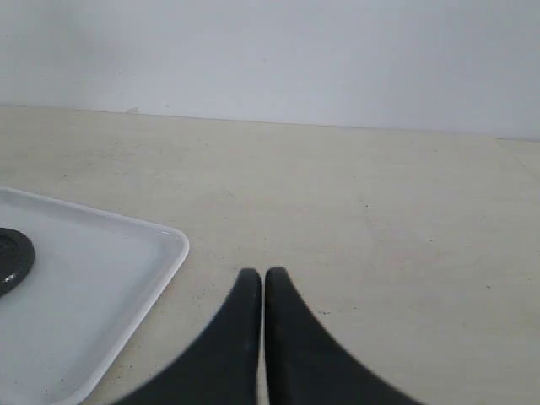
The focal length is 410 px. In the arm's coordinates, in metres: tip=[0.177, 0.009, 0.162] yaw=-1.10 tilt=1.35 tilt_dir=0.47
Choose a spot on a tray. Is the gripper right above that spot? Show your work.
Tray: at (101, 278)
Going straight down, the gripper lands: below the image
Gap right in the image ≈ -0.136 m
Gap up in the image ≈ 0.177 m
Image right, in the arm's axes = (cos(yaw), sin(yaw)) = (cos(-1.10), sin(-1.10)) = (0.454, -0.891)
Image up, in the arm's axes = (-sin(yaw), cos(yaw)) = (0.891, 0.454)
Move = gap right × image right + gap up × image up = -0.136 × (0.454, -0.891) + 0.177 × (0.891, 0.454) = (0.096, 0.202) m
New position = tip + move = (0.177, 0.009) + (0.096, 0.202) = (0.273, 0.211) m
Distance to move = √(0.096² + 0.202²) = 0.224 m
Lined up (within 0.02 m)? 0.224 ≥ 0.02, so no
